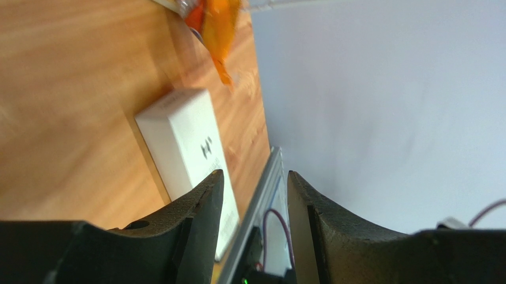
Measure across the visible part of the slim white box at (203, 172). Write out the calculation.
Actual span ≈ 6.0 cm
Opposite edges: (166, 189), (225, 162)
Span in pixels = √((225 - 166)² + (189 - 162)²) = 65 px
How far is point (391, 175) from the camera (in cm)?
55.6
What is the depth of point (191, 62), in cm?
25.2
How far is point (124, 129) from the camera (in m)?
0.180
